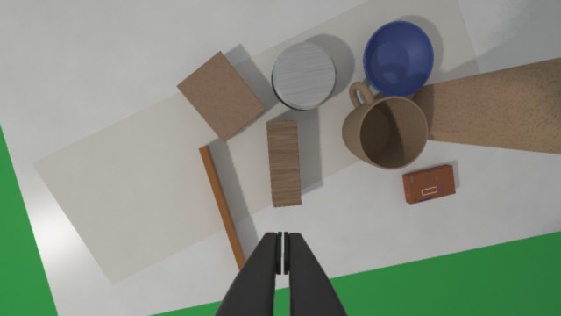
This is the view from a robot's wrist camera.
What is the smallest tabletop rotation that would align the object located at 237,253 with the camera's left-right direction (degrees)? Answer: 74
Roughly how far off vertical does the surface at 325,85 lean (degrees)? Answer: 90
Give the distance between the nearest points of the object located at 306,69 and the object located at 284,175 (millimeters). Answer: 15
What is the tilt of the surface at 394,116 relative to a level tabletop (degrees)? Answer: 82
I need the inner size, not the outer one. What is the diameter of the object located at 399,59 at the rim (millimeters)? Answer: 94
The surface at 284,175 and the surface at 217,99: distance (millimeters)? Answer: 132
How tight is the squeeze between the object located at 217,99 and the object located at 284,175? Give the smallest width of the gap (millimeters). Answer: 14
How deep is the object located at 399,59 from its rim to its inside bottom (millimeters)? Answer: 24
